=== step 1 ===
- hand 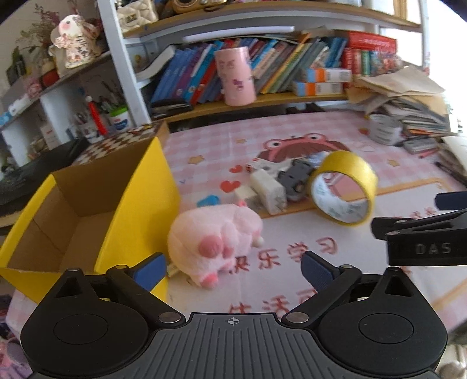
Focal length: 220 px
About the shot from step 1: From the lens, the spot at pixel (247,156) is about 42.1 centimeters away.
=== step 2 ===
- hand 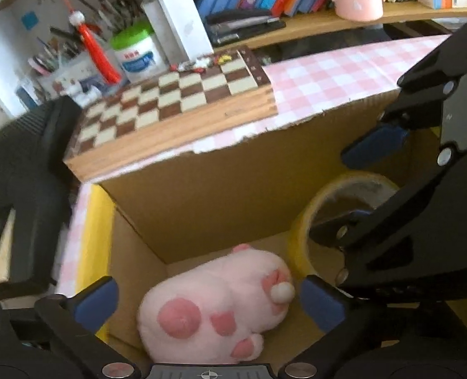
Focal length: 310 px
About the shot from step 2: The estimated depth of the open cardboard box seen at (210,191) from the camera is 21.4 centimeters.
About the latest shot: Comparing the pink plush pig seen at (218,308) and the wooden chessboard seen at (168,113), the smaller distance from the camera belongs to the pink plush pig.
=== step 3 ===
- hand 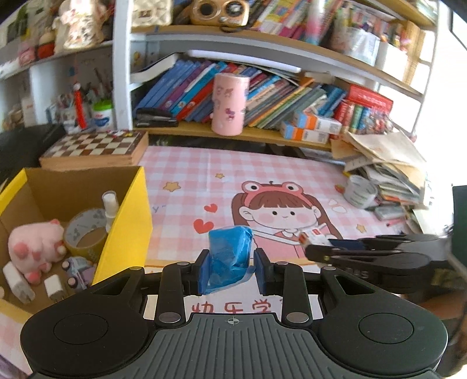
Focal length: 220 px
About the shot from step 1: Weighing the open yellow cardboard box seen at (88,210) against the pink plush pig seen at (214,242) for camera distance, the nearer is the pink plush pig.
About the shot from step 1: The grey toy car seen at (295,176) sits 28.4 centimeters from the camera.
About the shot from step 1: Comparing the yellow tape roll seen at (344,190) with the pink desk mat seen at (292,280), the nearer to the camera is the pink desk mat.
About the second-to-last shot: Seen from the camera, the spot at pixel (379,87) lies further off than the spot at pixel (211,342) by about 20.7 centimeters.
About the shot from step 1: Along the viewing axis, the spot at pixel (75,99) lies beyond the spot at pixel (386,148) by 31.8 centimeters.
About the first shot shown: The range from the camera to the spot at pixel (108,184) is 31.9 centimeters.
